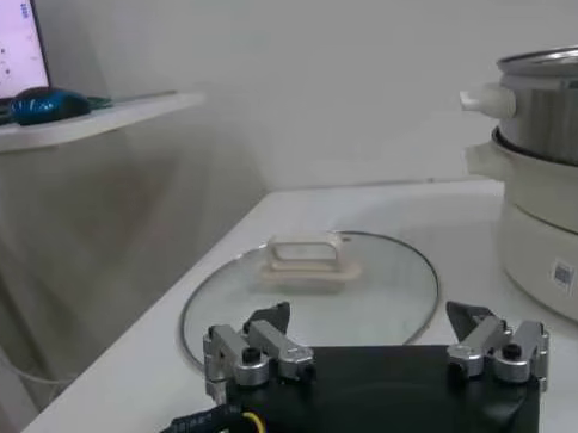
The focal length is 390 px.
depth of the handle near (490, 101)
The z-distance from the camera to the handle near (490, 101) is 35.1cm.
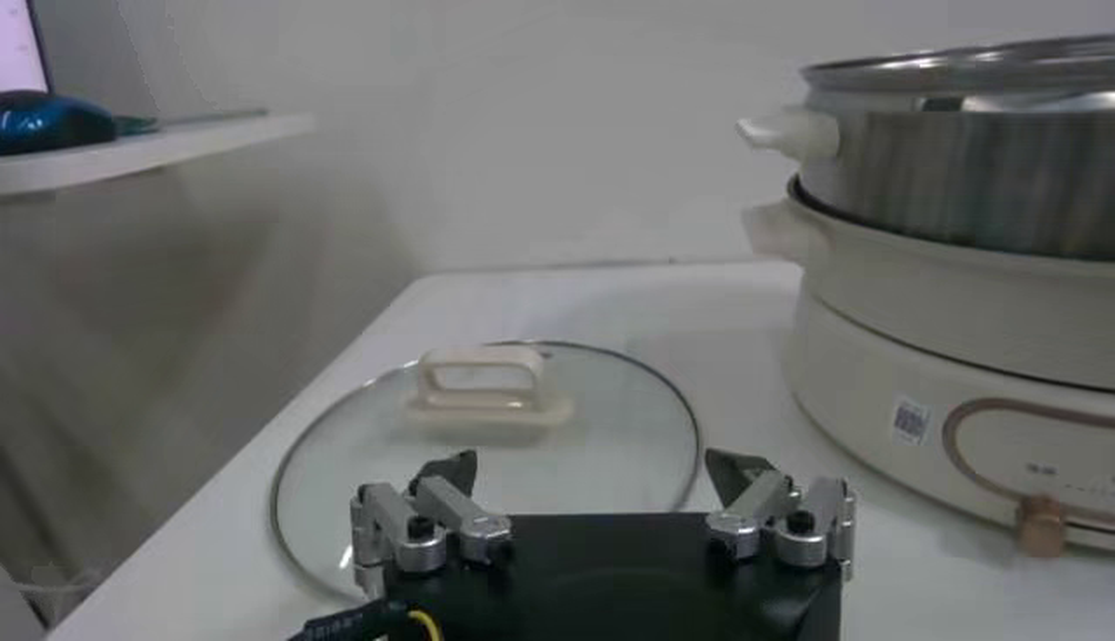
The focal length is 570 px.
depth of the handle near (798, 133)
The z-distance from the camera to the handle near (798, 133) is 30.7cm.
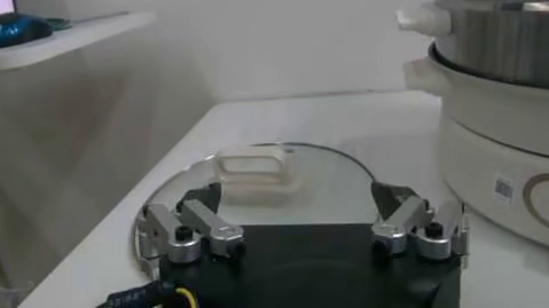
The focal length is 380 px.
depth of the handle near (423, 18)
The z-distance from the camera to the handle near (423, 18) is 35.6cm.
